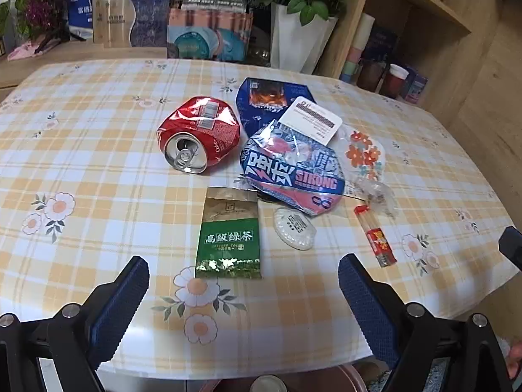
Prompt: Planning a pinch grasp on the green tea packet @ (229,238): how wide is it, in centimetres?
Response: about 5.5cm

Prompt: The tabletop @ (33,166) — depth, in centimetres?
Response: about 25.6cm

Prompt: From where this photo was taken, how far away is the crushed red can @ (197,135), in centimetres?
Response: about 26.2cm

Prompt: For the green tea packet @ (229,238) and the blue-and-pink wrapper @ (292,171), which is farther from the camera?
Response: the blue-and-pink wrapper

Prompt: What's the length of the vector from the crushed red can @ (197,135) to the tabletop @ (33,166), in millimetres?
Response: about 227mm

